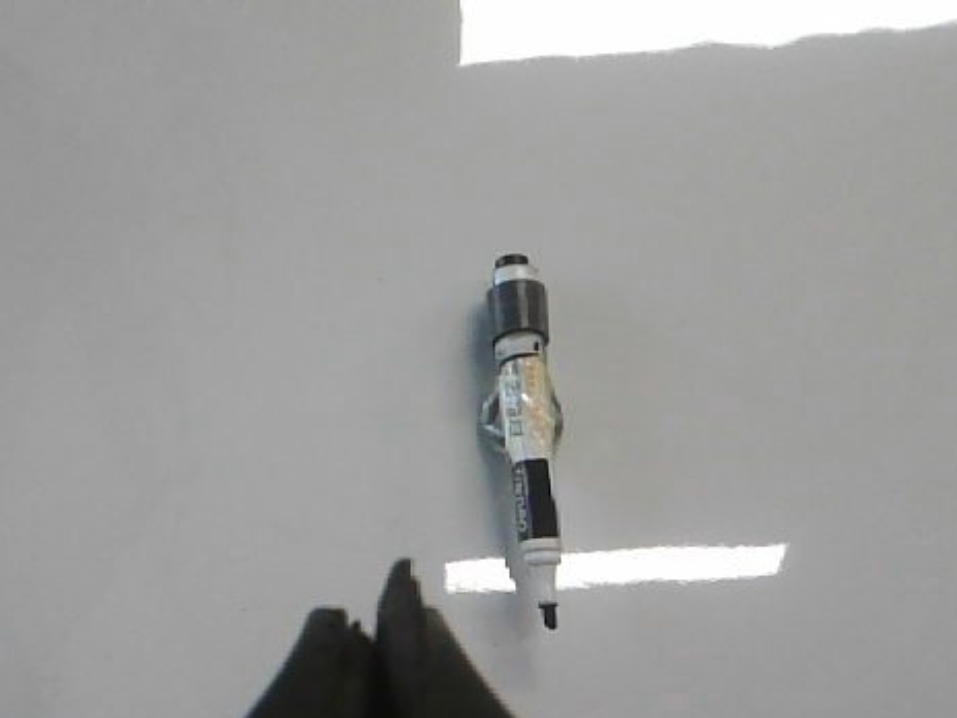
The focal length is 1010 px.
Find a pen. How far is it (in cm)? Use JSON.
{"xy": [522, 411], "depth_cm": 35.8}
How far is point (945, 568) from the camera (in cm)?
37.0
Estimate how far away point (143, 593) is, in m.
0.373
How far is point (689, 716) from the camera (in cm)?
36.1
